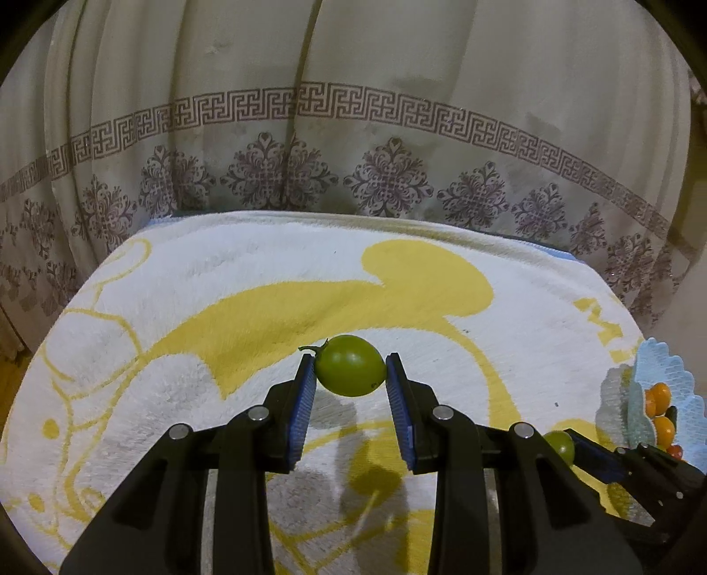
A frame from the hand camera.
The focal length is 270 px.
[request] To slide the towel seen at (197, 316) toward the centre of the photo, which side of it should you push on, left or right?
[reply] left
[request] Would nudging the camera leftward bring the towel seen at (197, 316) closer to the middle of the view?
[reply] yes
